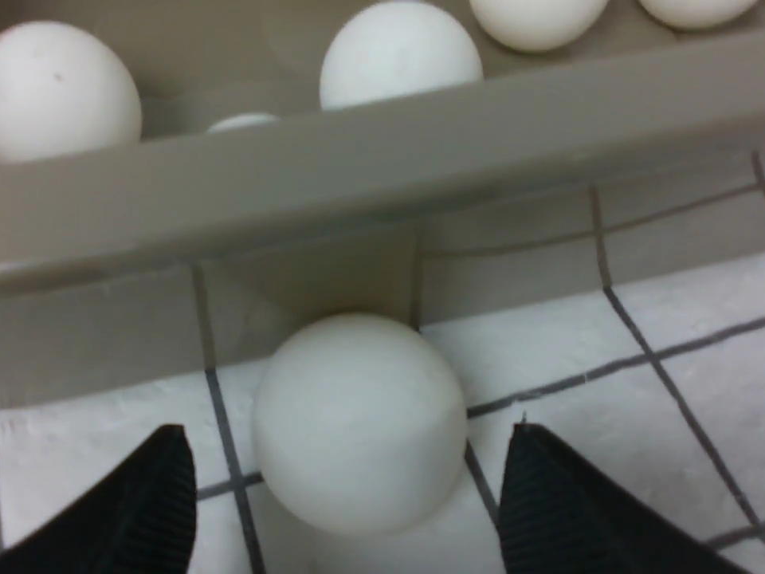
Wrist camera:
measured depth of the white table tennis ball near 359,421 - 0.127 m
the white table tennis ball near 359,421 width - 0.040 m
